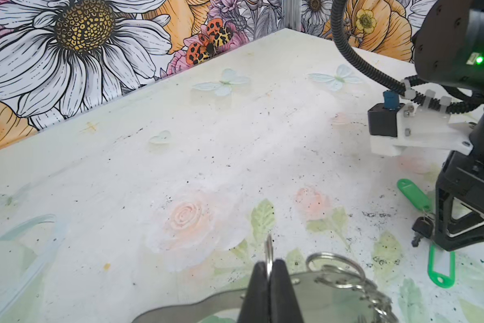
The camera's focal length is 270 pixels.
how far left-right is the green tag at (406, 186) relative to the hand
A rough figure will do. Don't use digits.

Right seventeen centimetres.

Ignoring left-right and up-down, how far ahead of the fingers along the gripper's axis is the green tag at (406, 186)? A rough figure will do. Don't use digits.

Twenty-two centimetres.

